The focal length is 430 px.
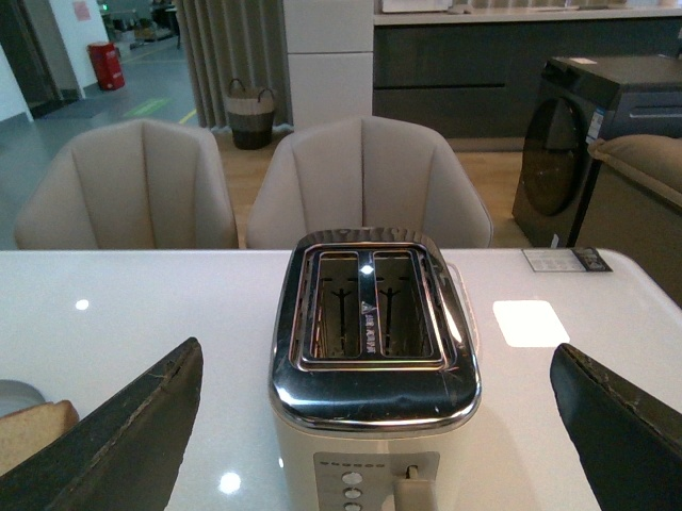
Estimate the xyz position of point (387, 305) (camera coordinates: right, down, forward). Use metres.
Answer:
(0.050, 0.048, 0.458)

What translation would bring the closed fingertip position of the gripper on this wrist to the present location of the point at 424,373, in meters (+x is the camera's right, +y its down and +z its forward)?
(0.049, 0.054, 0.189)

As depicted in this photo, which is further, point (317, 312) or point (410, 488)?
point (317, 312)

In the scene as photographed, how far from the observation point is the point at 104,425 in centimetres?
7.0

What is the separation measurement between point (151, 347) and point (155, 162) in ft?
1.721

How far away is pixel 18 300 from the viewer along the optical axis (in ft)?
2.207

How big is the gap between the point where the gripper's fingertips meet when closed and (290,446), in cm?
21.7

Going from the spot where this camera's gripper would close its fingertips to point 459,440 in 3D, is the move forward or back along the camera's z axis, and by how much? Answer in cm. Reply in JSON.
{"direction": "forward", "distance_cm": 17.5}

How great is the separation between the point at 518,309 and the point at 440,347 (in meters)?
0.385

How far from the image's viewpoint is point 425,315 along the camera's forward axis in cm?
35.0

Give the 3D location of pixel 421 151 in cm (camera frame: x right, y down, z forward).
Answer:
(17.0, -23.0, 89.5)

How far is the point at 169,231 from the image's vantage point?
98.0cm

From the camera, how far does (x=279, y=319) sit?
0.343 meters

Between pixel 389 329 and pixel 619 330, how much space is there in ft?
1.229

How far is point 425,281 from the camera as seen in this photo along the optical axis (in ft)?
1.268

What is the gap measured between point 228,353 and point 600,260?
2.126 ft

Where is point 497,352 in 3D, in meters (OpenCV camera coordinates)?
(0.210, 0.125, 0.570)

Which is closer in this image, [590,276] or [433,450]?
[433,450]

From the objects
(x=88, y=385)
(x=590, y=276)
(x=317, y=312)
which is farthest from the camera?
(x=590, y=276)

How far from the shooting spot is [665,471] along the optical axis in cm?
6.9

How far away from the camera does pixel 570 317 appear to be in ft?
2.066

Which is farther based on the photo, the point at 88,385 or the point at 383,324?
the point at 88,385

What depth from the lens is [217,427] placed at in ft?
1.559

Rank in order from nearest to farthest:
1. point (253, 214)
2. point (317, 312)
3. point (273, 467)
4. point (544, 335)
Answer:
1. point (317, 312)
2. point (273, 467)
3. point (544, 335)
4. point (253, 214)

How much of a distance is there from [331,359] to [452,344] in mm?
90

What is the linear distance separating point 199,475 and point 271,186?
1.854 ft

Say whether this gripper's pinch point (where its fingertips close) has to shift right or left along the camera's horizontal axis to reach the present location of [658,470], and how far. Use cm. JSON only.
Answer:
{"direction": "right", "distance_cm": 4.5}
